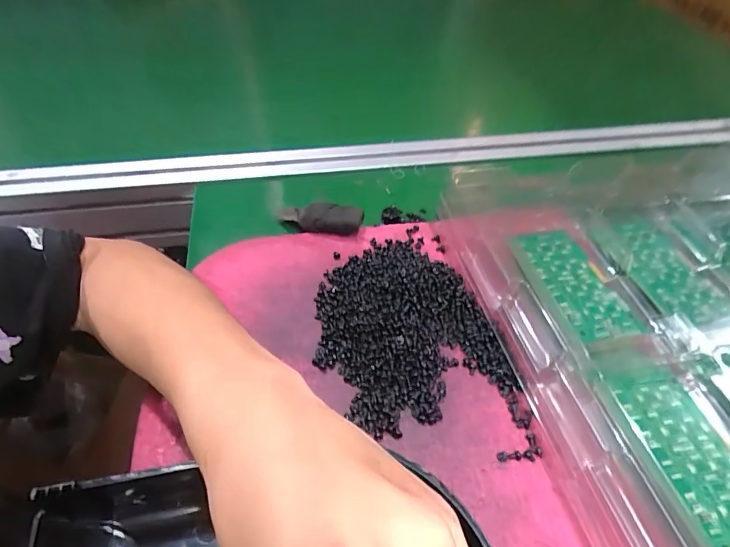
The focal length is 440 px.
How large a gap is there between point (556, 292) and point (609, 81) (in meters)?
1.106

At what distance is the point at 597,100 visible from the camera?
1.201 meters

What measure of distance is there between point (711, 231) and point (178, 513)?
0.402 meters

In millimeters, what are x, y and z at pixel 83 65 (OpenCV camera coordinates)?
(-722, -534, 1082)

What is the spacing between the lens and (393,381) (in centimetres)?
26.8

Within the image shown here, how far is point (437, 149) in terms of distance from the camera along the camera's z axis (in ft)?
1.517

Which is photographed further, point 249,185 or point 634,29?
point 634,29

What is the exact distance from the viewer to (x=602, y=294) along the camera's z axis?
300mm

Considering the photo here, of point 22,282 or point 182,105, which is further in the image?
point 182,105

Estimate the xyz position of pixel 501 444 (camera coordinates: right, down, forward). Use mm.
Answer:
(75, 96, 254)

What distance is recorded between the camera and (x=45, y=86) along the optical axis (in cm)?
119.1

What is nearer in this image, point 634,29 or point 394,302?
point 394,302

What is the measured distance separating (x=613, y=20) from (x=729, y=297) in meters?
0.954

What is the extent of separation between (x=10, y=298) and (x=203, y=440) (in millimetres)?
165

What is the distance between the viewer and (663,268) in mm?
323

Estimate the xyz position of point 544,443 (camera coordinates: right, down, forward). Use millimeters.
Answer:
(99, 94, 255)

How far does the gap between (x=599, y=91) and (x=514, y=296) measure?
115.0cm

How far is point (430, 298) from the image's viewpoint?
1.007 feet

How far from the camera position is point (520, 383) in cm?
27.1

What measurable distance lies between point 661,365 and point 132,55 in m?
1.147

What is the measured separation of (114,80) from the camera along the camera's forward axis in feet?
3.580

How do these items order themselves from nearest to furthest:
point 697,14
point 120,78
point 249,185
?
point 249,185 → point 697,14 → point 120,78

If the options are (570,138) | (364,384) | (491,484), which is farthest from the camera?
(570,138)
